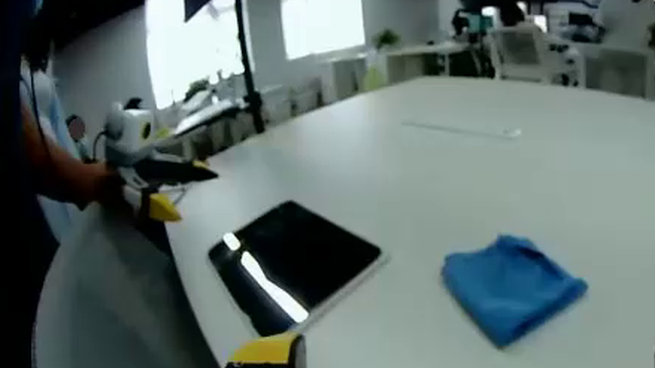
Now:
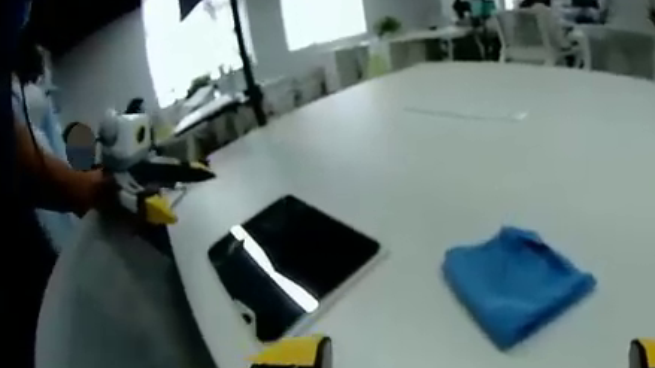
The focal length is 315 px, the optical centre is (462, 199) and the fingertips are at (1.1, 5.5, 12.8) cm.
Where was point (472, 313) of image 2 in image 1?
[470, 314]
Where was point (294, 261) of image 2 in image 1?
[295, 265]
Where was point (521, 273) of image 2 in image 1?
[517, 277]
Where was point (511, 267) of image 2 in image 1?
[508, 272]
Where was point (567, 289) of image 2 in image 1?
[560, 293]
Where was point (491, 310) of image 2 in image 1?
[489, 311]
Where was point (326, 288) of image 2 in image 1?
[327, 290]
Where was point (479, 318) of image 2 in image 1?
[477, 318]
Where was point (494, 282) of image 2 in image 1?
[492, 285]
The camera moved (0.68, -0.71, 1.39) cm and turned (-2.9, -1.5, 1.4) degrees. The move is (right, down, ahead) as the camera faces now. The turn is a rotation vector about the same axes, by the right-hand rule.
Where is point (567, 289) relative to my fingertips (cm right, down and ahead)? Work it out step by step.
Same point in image 1: (560, 293)
Lens distortion: small
With the camera's turn undone = (560, 293) rotated by (2.9, 1.5, -1.4) degrees = (570, 274)
Parallax in y = 274 - 289 = -15 px
Pixels from centre = 274 - 199 = 75 px
Depth = (focal length × move down - pixels from centre × move ahead) / parallax = (315 × (-0.71) - 75 × 1.39) / (-15) = (-223.65 - 104.25) / (-15) = -327.9 / (-15) = 21.9 cm
Right of the camera ≈ 7.8 cm
Down from the camera ≈ 6.7 cm
Offset = (right, down, depth) - fingertips = (7.8, 6.7, 21.9) - (1.1, 5.5, 12.8) = (6.7, 1.2, 9.1) cm
Between the fingers? no
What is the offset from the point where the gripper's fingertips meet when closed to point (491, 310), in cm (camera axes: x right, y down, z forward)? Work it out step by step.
Same point in image 1: (489, 311)
Lens distortion: small
With the camera's turn undone = (489, 311) rotated by (2.9, 1.5, -1.4) degrees = (499, 293)
Parallax in y = 293 - 310 = -17 px
Pixels from centre = 293 - 199 = 94 px
Depth = (focal length × move down - pixels from centre × move ahead) / parallax = (315 × (-0.71) - 94 × 1.39) / (-17) = (-223.65 - 130.66) / (-17) = -354.31 / (-17) = 20.8 cm
Right of the camera ≈ 2.0 cm
Down from the camera ≈ 7.7 cm
Offset = (right, down, depth) - fingertips = (2.0, 7.7, 20.8) - (1.1, 5.5, 12.8) = (0.9, 2.2, 8.0) cm
Between the fingers? no
